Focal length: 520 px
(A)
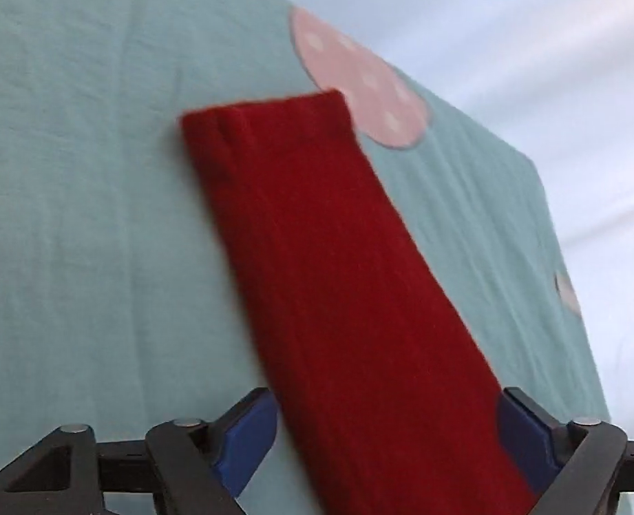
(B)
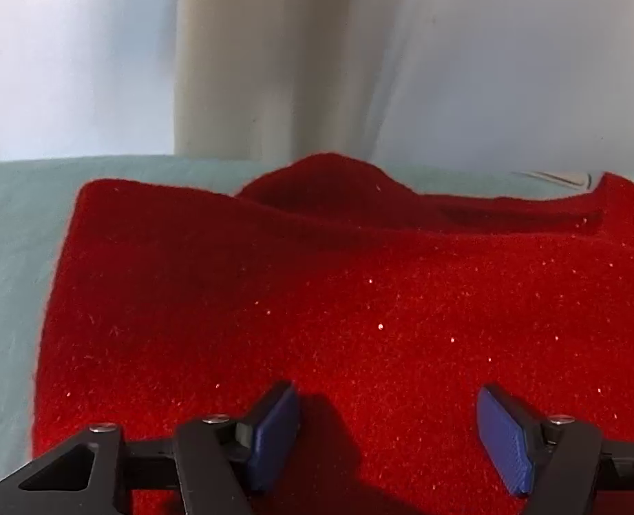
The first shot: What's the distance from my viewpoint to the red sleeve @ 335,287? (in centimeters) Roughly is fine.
21 cm
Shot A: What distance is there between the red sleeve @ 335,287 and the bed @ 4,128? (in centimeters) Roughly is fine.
14 cm
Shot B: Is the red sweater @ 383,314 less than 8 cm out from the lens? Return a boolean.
false
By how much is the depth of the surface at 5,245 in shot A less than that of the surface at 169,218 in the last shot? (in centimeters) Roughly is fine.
9 cm
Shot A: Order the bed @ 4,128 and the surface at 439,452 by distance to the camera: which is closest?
the bed @ 4,128
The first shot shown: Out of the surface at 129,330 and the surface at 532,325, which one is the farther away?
the surface at 532,325
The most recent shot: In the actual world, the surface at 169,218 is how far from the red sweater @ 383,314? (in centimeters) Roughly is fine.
10 cm
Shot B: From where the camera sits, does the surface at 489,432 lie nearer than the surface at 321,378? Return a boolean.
true
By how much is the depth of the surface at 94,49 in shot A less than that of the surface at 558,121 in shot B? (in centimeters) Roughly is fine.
23 cm
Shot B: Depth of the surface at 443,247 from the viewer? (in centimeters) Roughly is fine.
22 cm
